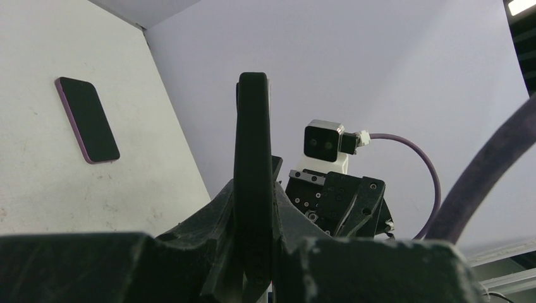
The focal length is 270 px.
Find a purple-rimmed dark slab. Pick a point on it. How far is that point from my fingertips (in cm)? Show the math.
Where the fingertips would meet: at (257, 186), depth ≈ 14.9 cm
Purple-rimmed dark slab: at (88, 120), depth ≈ 44.6 cm
Ahead = object depth − fingertip depth = 44.6 − 14.9 = 29.7 cm
Right of the fingertips ≈ -28.9 cm
Down from the fingertips ≈ -7.3 cm
Straight-line distance = √(ahead² + right² + down²) = √(29.7² + (-28.9)² + (-7.3)²) = 42.1 cm
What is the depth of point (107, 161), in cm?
45.8
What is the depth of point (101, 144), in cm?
45.6
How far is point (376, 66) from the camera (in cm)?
75.4
